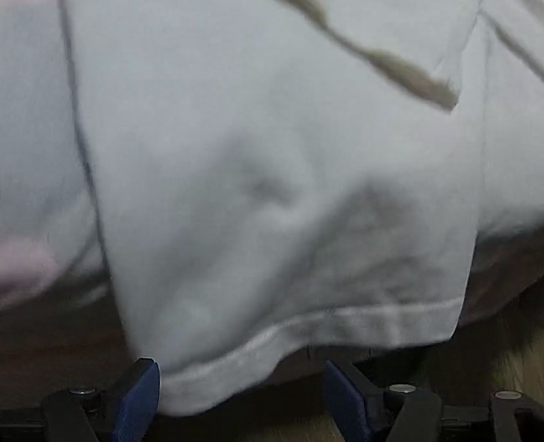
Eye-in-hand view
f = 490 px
(1) depth from camera for the spot at column 431, row 331
A: 588 millimeters
B: 1034 millimeters
C: 334 millimeters
D: 190 millimeters
Solution: D
(2) Distance to the spot at column 351, row 70 exceeds distance to the spot at column 101, row 256 by how much?
A: 19 millimeters
B: 41 millimeters
C: 90 millimeters
Solution: B
(3) how much further back is the spot at column 93, row 261 compared to the spot at column 8, row 431
A: 62 millimeters
B: 28 millimeters
Solution: A
(4) Between the spot at column 101, row 256 and the spot at column 107, row 151, what's the distance?
A: 32 millimeters
B: 16 millimeters
Solution: A
(5) Tell which is farther away: the spot at column 107, row 151 or the spot at column 325, row 81.
A: the spot at column 325, row 81
B: the spot at column 107, row 151
Solution: A
